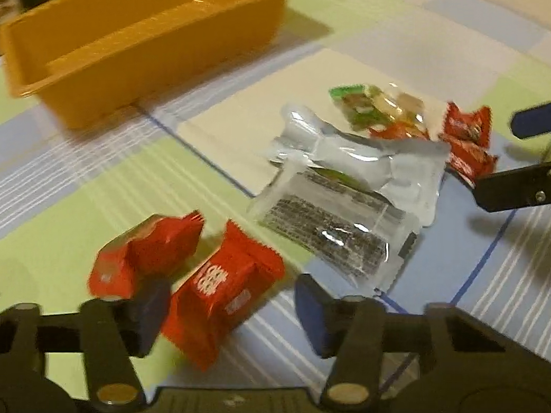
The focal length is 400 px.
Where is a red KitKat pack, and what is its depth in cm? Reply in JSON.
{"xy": [225, 292], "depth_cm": 17.1}
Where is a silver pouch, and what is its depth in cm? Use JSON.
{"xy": [366, 162], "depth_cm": 22.5}
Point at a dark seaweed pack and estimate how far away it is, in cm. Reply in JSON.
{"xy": [334, 221], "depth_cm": 19.9}
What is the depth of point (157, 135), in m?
0.296
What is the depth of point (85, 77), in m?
0.271
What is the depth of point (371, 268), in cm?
18.6
